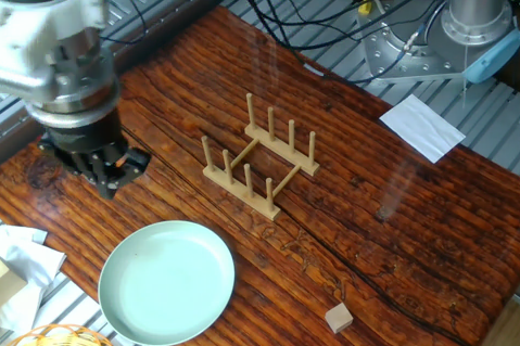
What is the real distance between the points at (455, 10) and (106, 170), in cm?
57.0
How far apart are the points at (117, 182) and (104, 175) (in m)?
0.02
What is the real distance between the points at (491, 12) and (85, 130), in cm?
60.4
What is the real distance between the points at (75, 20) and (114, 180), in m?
0.23
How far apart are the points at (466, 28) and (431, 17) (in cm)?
11.1
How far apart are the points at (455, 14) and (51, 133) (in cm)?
61.3
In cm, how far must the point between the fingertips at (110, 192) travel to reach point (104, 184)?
3.6
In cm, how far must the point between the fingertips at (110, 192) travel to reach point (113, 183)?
3.6
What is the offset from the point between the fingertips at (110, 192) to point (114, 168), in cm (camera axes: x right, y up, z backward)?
2.1, 2.8, 4.0
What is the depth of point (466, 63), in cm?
87.8
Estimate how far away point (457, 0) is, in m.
0.76
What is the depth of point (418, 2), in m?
0.91
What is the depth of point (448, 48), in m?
0.88
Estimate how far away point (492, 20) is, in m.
0.78
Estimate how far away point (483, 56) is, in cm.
84.9
